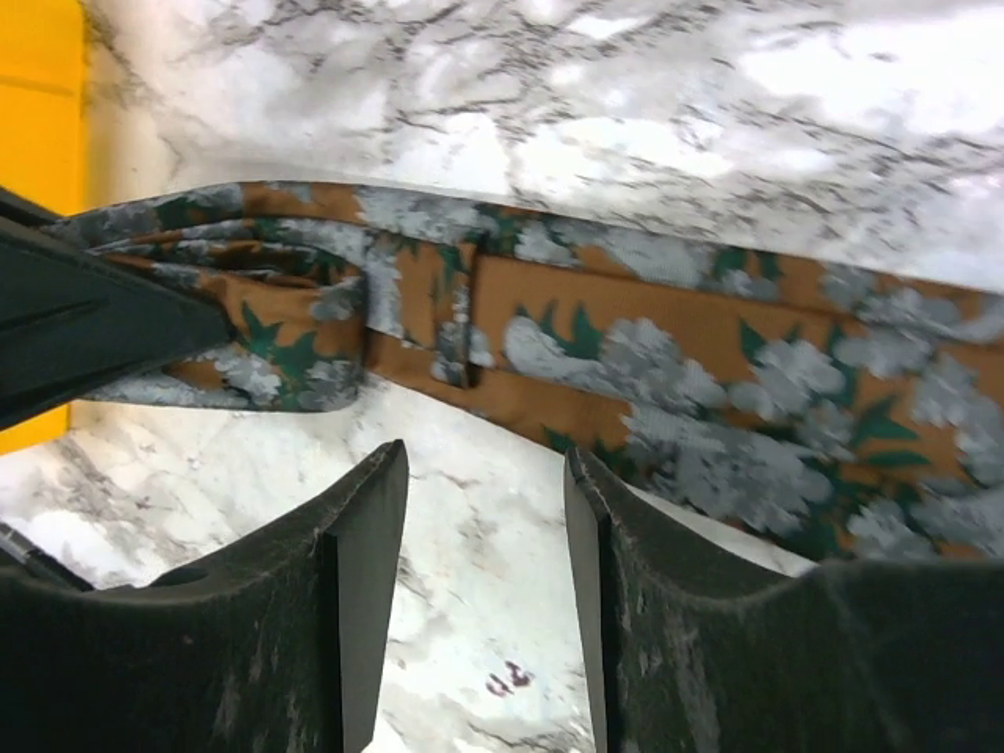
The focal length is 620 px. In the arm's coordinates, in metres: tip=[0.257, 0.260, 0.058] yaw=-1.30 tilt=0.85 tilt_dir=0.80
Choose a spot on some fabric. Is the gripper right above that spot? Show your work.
Fabric: pixel (810, 403)
Spot straight below the gripper: (551, 428)
Gap right in the picture ~ 0.068 m
Gap up in the picture ~ 0.014 m
Picture right, in the arm's axes = (cos(yaw), sin(yaw)) = (cos(-1.30), sin(-1.30)) = (0.267, -0.964)
Picture up, in the arm's axes = (-sin(yaw), cos(yaw)) = (0.964, 0.267)
Move = gap right * picture right + gap up * picture up = 0.068 * (0.267, -0.964) + 0.014 * (0.964, 0.267) = (0.032, -0.062) m
Goal = tip + move = (0.257, 0.260) + (0.032, -0.062) = (0.289, 0.198) m
Distance to move = sqrt(0.032**2 + (-0.062)**2) = 0.070 m
Lined up (within 0.02 m)? 0.070 >= 0.02, so no
